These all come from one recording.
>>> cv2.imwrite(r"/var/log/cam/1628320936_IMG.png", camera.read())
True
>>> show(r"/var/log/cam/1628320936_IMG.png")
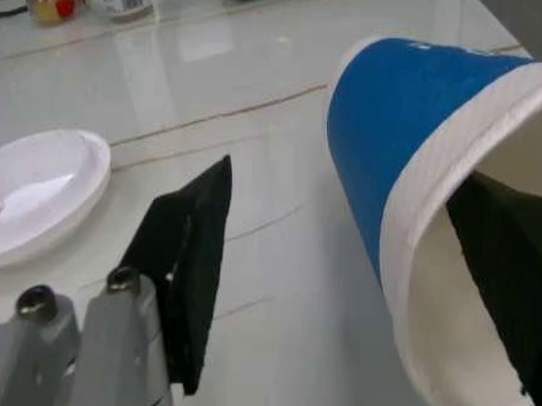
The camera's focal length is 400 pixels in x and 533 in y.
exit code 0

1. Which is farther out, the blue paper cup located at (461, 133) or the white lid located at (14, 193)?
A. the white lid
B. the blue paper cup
A. the white lid
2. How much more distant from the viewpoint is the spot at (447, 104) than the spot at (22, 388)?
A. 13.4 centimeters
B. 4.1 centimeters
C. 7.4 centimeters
B. 4.1 centimeters
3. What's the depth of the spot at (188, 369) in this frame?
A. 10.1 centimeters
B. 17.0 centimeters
A. 10.1 centimeters
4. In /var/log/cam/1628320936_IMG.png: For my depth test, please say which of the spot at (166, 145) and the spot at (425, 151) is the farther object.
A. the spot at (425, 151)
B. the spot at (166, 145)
B. the spot at (166, 145)
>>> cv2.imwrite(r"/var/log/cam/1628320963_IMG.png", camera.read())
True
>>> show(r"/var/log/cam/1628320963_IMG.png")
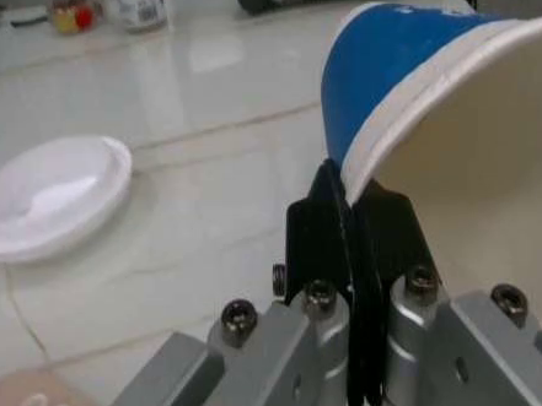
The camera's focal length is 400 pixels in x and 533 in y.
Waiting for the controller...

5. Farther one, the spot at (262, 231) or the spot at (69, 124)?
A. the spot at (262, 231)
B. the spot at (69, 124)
B. the spot at (69, 124)
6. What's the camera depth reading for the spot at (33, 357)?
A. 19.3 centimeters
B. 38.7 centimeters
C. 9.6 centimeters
A. 19.3 centimeters
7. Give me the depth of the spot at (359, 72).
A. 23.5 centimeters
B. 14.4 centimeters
B. 14.4 centimeters
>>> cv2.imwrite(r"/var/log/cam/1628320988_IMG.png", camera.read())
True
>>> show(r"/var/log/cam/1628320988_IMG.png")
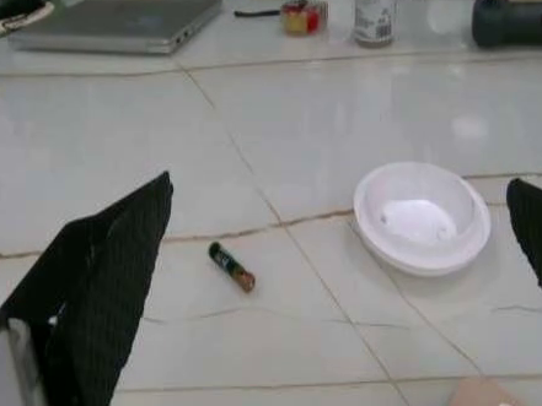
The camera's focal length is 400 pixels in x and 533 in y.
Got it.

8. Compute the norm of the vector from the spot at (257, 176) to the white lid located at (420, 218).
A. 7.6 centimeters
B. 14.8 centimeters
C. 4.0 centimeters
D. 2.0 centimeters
B. 14.8 centimeters
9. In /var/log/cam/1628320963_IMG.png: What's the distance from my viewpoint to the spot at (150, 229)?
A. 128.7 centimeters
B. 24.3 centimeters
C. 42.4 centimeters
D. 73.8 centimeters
B. 24.3 centimeters
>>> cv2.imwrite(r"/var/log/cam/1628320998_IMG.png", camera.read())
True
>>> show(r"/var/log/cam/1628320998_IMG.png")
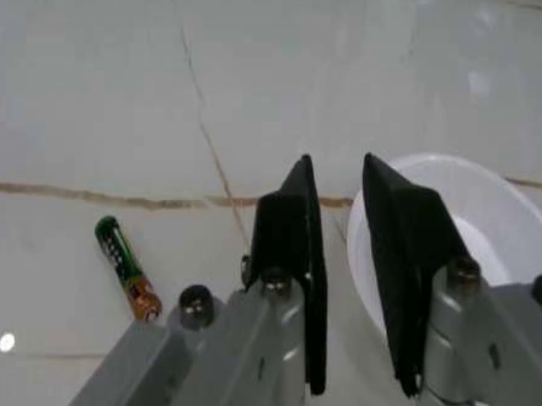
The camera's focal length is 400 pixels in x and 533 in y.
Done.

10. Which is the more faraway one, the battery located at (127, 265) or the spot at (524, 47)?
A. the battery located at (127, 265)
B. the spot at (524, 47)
B. the spot at (524, 47)
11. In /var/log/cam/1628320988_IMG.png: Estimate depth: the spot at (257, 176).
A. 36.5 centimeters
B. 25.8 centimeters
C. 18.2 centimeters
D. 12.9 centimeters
A. 36.5 centimeters
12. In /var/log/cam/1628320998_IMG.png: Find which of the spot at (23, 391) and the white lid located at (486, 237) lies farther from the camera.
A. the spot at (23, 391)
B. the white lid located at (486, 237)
B. the white lid located at (486, 237)
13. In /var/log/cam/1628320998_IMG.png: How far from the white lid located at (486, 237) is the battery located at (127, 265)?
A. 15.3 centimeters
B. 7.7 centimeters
A. 15.3 centimeters
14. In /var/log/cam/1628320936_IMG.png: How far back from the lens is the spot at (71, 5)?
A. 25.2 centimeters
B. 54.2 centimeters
B. 54.2 centimeters
